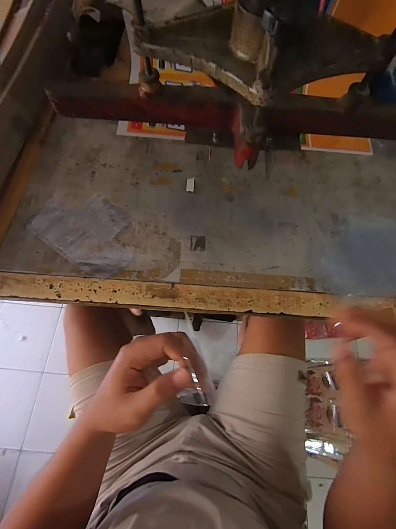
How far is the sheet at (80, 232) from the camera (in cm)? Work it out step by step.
Edges: (48, 201), (130, 262)
Actual size ≈ 15.8 cm
Size in the image = √((130 - 48)² + (262 - 201)²) = 102 px
Focal length ≈ 230 px
Distance from the camera = focal length · actual size / size in the image = 230 · 15.8 / 102 = 35.6 cm
